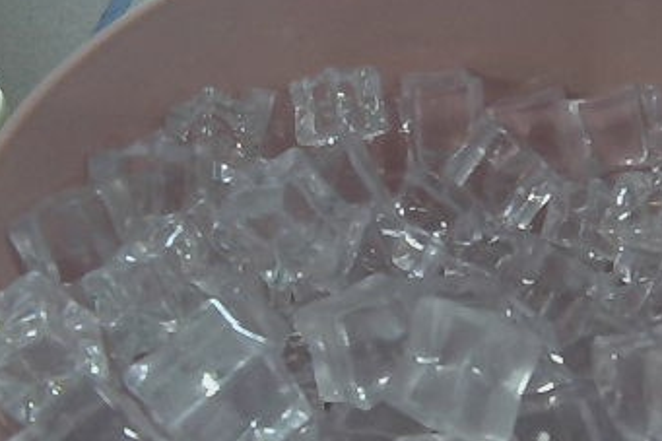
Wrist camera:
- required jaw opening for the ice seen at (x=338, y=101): 0.024 metres
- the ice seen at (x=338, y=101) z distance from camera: 0.243 metres
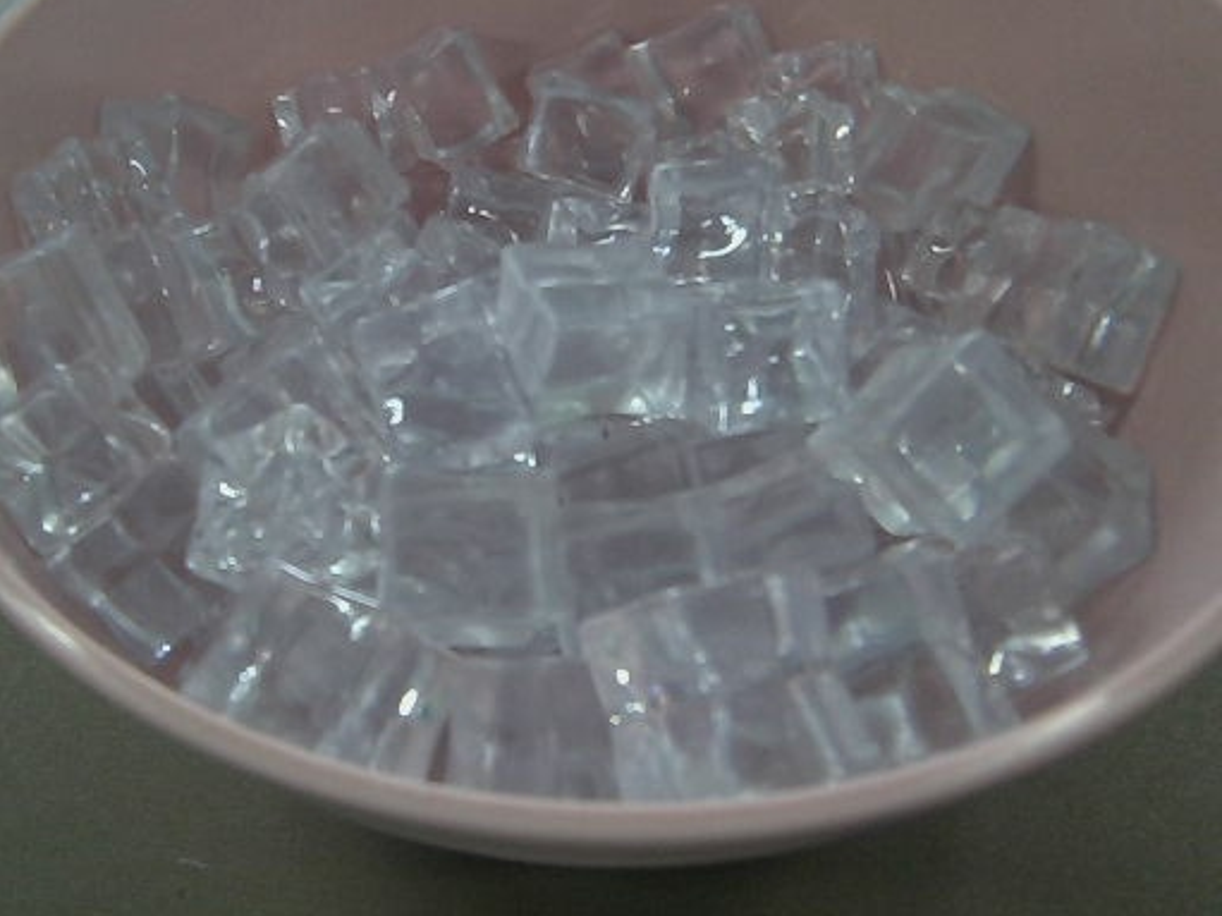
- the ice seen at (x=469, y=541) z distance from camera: 0.149 metres
